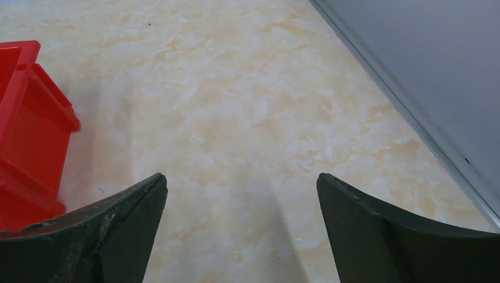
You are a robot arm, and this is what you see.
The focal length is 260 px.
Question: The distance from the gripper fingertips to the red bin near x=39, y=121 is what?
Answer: About 177mm

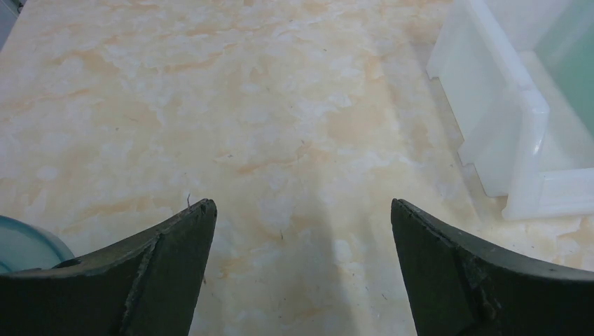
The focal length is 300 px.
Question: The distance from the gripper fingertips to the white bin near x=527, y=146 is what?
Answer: About 126mm

